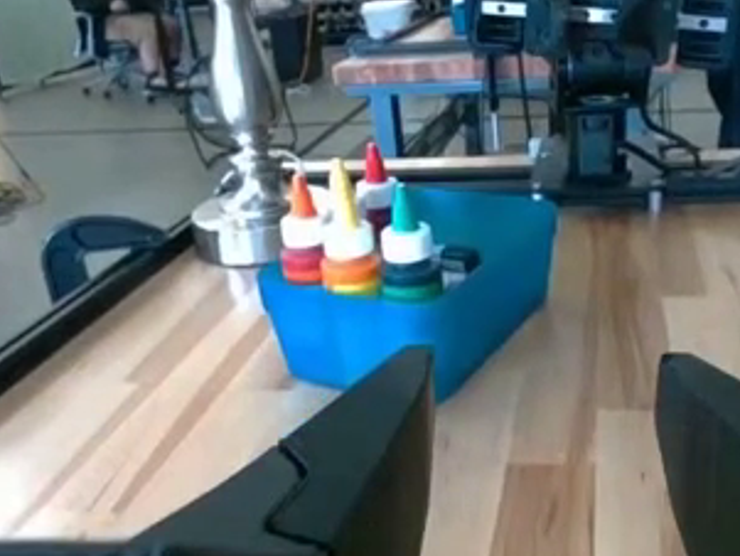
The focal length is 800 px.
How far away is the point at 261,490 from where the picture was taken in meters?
0.069

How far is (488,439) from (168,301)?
1.076ft

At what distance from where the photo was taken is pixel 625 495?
1.166 ft

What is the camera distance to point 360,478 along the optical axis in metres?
0.069

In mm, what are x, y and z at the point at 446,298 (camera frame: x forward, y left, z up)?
(435, -43, -11)

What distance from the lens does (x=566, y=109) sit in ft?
2.345

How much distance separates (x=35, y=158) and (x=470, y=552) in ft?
15.073

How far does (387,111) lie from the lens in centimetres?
193.5

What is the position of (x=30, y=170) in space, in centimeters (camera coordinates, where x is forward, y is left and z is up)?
(431.7, 169.8, 55.1)

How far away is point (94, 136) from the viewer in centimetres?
481.3

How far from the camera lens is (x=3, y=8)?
180.43 inches

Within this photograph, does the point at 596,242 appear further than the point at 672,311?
Yes

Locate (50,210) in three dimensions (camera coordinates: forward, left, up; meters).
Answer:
(3.770, 1.397, 0.307)

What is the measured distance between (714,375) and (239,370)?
459mm

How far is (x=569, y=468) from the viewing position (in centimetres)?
38.2

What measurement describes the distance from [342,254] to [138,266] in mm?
299

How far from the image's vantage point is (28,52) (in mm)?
4751

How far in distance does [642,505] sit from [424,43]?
6.003 feet

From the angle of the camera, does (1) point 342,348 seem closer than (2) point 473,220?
Yes

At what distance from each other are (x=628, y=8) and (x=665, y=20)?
0.028 m

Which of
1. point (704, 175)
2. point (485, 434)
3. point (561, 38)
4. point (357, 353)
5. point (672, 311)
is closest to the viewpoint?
point (485, 434)

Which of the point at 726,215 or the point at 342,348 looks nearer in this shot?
the point at 342,348

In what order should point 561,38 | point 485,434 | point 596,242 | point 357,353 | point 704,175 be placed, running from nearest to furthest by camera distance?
point 485,434, point 357,353, point 561,38, point 596,242, point 704,175
